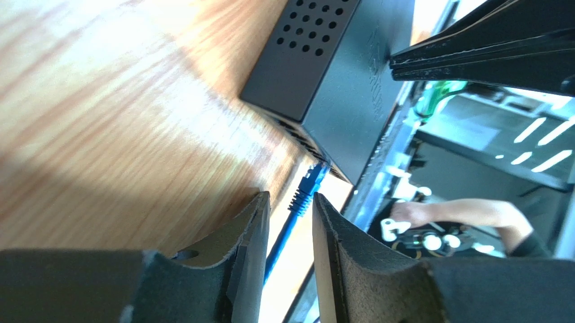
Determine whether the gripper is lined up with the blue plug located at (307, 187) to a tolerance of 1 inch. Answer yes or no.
yes

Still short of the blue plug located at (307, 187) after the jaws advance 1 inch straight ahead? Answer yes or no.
no

